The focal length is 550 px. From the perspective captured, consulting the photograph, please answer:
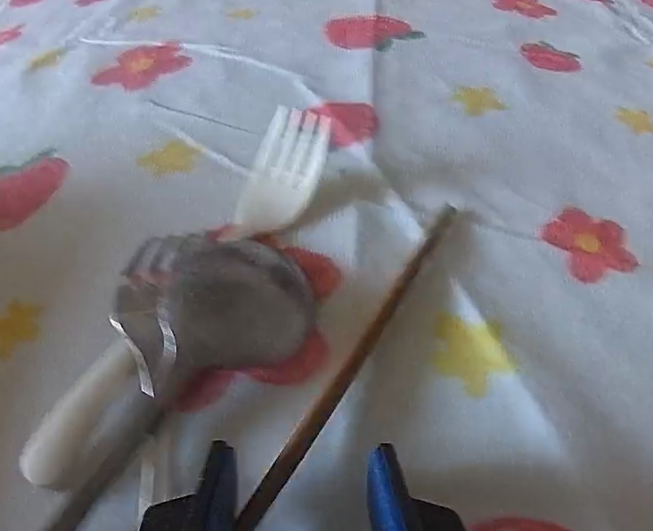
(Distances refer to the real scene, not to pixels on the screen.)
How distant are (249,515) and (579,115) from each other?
0.217 metres

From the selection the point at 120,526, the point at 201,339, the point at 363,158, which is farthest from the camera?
the point at 363,158

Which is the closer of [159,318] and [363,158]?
[159,318]

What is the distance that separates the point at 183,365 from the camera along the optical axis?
0.461ft

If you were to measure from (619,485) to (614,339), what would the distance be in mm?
46

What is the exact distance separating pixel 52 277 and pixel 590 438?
180mm

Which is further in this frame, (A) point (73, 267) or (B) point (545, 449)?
(A) point (73, 267)

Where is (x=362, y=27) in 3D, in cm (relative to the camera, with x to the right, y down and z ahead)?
(2.1, -13.6, 29.2)

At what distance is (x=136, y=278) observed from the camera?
15.6cm

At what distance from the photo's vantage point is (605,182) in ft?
0.650

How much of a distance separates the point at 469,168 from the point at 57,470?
0.173 m

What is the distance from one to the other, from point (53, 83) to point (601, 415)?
12.33 inches

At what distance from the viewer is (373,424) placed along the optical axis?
137mm

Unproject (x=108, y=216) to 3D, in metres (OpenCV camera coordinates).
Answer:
(-0.082, -0.020, 0.196)

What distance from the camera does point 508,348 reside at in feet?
0.491

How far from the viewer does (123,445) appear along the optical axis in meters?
0.134

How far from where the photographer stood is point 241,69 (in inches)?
10.39

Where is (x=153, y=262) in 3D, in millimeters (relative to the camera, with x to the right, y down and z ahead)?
(-52, -2, 161)

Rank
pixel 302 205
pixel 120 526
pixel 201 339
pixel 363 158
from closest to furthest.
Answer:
1. pixel 120 526
2. pixel 201 339
3. pixel 302 205
4. pixel 363 158

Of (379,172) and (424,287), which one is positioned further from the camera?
(379,172)

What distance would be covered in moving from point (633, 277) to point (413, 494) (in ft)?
0.351

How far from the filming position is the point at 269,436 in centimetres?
13.6

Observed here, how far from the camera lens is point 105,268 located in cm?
17.8
